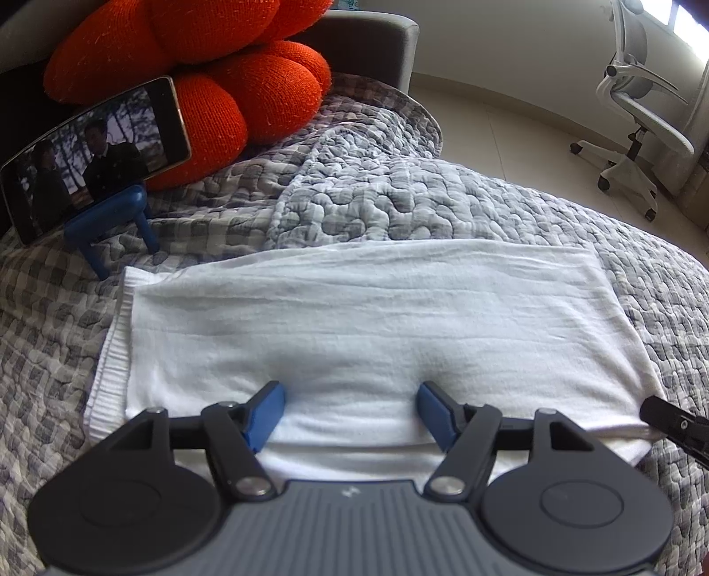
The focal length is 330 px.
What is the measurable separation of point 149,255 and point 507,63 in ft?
6.718

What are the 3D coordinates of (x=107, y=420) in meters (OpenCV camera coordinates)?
(-0.132, 0.059, 0.139)

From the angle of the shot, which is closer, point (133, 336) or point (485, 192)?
point (133, 336)

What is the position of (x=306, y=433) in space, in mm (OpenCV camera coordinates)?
(-19, 56, 144)

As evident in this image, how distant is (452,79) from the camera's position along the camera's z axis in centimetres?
151.0

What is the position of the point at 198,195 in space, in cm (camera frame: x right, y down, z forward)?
(-13.9, -10.8, 27.1)

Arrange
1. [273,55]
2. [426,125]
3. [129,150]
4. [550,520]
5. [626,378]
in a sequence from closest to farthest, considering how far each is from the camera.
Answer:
[550,520]
[626,378]
[129,150]
[273,55]
[426,125]

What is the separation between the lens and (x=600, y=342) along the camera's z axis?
174 mm

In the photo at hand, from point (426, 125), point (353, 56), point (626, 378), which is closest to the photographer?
point (626, 378)

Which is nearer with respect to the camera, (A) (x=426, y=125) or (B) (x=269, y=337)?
(B) (x=269, y=337)

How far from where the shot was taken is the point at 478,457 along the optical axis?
70 mm

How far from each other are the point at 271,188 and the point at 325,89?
0.195 m

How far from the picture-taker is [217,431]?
8.2cm

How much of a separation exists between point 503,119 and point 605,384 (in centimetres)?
179.8

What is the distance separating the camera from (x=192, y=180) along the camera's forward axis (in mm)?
265

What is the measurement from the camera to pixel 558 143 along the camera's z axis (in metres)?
1.345

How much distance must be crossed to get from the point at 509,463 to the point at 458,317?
0.275ft

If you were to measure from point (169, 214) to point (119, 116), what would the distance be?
0.109 metres

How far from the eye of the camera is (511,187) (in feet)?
0.962

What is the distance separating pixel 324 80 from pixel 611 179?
1545mm

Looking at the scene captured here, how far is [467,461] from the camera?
0.227ft

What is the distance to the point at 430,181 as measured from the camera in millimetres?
251

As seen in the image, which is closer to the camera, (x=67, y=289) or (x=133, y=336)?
(x=133, y=336)
